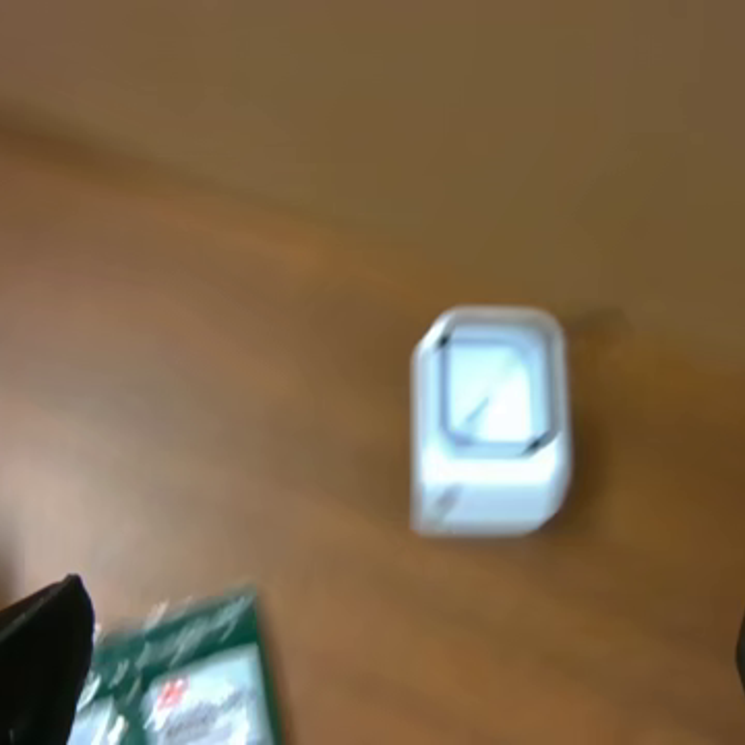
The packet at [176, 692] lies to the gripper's left.
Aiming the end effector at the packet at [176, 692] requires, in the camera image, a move down.
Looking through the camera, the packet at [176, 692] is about 38.5 cm away.
